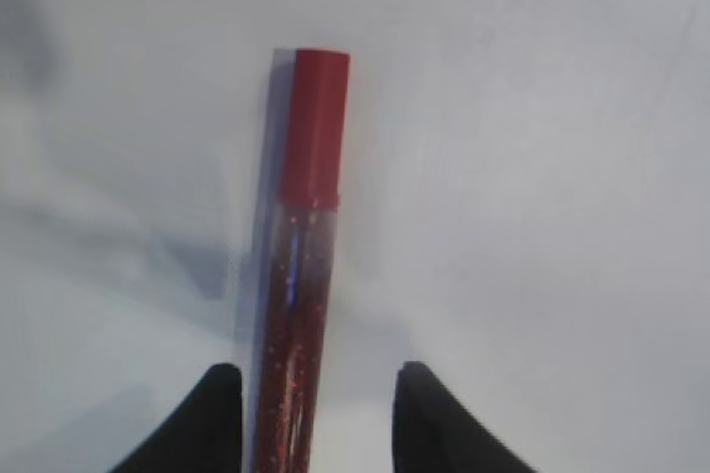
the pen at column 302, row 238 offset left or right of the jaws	0.003 m left
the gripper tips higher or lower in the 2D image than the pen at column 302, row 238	lower
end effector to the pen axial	0.022 m
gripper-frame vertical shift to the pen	0.027 m up
